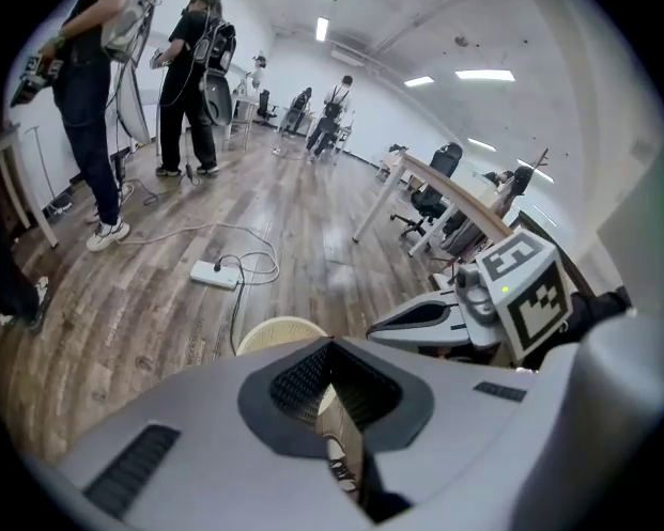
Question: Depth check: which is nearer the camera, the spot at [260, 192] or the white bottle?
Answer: I don't see a white bottle.

